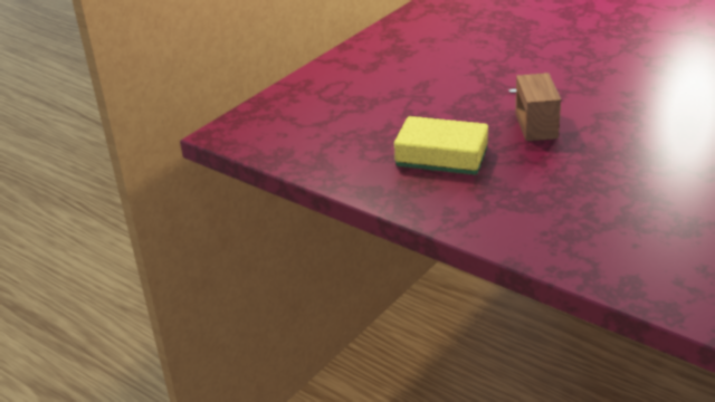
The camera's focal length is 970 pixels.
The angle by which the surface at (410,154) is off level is 90°.
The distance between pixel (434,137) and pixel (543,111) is 14.4 centimetres.
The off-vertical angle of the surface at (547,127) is 0°.
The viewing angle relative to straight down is 56°.
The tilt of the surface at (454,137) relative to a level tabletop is 0°.
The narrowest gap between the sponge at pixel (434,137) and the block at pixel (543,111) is 5.1 centimetres.
